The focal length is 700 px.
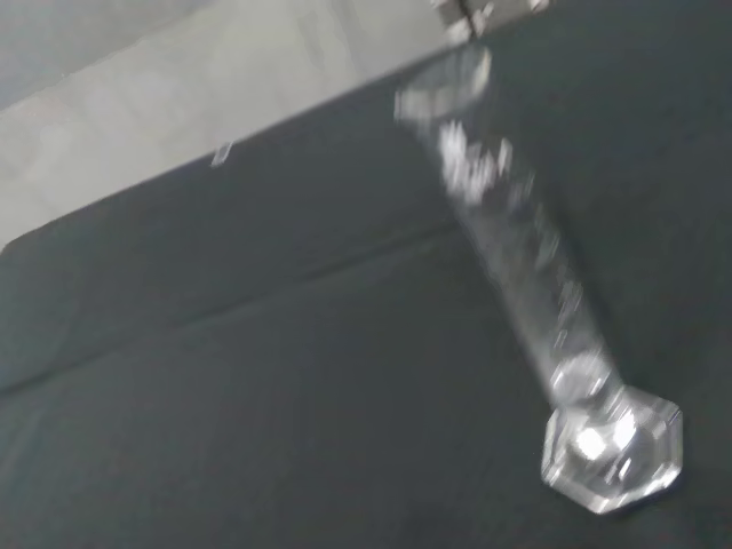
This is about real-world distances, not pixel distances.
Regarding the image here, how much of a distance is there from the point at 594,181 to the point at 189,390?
0.31 meters

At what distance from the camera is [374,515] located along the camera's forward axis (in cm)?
34.5

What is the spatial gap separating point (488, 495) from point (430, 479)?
3.3 centimetres

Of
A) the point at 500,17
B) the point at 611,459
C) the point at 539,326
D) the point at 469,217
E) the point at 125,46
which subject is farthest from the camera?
the point at 500,17

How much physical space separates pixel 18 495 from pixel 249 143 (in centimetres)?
45.2

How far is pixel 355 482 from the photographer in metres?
0.37

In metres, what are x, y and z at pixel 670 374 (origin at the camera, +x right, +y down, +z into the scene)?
(0.142, 0.047, 0.332)

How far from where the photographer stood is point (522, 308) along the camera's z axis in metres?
0.25

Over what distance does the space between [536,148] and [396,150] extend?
14.5 cm

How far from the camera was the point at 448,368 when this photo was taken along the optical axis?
398 millimetres

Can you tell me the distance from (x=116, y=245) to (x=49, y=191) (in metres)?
1.40

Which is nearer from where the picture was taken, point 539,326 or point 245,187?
point 539,326

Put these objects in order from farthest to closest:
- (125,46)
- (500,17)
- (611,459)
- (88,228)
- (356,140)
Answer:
(500,17) → (125,46) → (88,228) → (356,140) → (611,459)

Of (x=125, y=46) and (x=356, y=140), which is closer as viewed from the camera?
(x=356, y=140)

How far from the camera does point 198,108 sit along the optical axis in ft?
6.12

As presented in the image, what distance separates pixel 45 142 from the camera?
74.83 inches

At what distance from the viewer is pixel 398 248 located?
51.2 cm

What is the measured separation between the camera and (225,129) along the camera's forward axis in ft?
6.29

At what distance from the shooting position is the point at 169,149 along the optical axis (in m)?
1.94

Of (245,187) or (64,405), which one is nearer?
(64,405)

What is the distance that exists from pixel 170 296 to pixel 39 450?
159 millimetres

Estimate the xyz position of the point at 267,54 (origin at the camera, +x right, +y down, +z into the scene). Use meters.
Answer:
(-0.261, -0.568, 1.797)

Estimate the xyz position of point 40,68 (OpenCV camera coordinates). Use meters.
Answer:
(-0.814, -0.516, 1.750)
